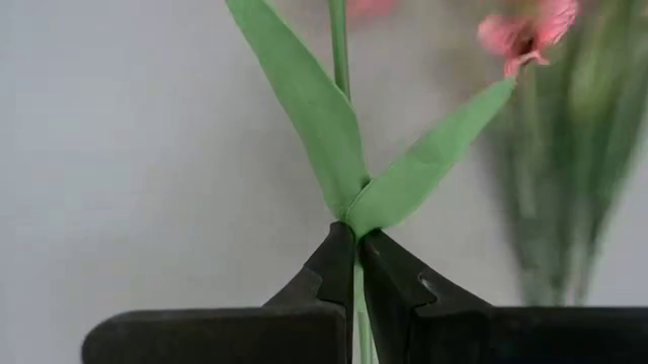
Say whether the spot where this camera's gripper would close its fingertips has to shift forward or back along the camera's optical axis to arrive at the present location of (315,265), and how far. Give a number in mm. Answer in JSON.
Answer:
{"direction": "back", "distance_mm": 34}

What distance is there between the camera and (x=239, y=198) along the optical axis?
12.4cm

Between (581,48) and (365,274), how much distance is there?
12.2 centimetres

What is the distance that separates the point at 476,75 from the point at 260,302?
125 mm

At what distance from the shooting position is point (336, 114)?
114 mm

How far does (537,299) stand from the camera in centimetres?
15.2

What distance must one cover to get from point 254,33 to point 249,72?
0.01 m

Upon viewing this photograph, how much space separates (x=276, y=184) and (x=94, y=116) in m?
0.07

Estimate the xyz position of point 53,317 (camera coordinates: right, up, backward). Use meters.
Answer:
(-0.103, -0.050, -0.122)

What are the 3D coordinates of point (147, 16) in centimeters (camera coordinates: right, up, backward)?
(-6.0, 5.6, -10.7)

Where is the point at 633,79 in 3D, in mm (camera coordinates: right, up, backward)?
(122, 42, -130)

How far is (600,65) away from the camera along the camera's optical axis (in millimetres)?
127

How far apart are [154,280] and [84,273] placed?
0.02 metres

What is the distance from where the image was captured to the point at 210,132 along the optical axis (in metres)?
0.12

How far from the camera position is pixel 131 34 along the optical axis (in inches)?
4.24

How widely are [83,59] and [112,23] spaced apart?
1.5cm

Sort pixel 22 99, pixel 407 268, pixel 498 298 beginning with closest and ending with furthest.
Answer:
pixel 407 268 → pixel 22 99 → pixel 498 298

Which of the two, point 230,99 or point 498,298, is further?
point 498,298

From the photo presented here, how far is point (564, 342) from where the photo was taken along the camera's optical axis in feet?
0.12

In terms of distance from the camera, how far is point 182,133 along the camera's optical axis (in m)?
0.12

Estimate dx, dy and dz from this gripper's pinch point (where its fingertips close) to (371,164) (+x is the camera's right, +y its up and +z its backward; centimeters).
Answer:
(0.7, 2.7, -2.0)

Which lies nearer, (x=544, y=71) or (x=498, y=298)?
(x=544, y=71)

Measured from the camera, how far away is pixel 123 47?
10.8cm

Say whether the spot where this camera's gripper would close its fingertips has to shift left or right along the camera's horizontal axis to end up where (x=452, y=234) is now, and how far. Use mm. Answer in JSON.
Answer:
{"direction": "right", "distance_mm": 44}

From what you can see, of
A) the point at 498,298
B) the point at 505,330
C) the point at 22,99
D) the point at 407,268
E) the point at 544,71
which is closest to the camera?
the point at 505,330

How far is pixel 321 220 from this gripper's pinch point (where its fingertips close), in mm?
25

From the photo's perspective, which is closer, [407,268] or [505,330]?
[505,330]
